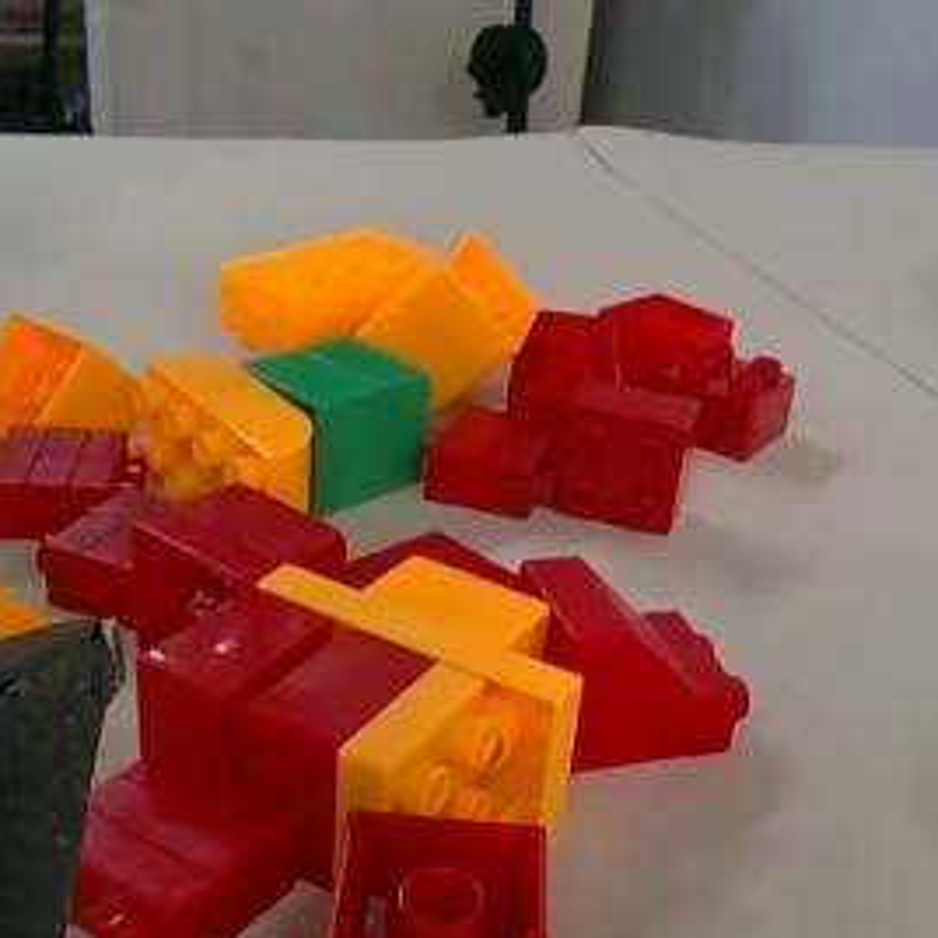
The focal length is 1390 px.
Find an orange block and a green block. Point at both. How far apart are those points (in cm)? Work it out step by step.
Orange block: at (40, 376), depth ≈ 35.0 cm
Green block: at (365, 397), depth ≈ 34.3 cm
Gap in the image plane ≈ 8.4 cm
Depth gap = 35.0 − 34.3 = 0.7 cm
Straight-line distance = √(gap in the image plane² + depth gap²) = √(8.4² + 0.7²) = 8.4 cm
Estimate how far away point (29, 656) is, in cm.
8.7
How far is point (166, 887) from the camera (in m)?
0.207
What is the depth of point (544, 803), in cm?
24.2
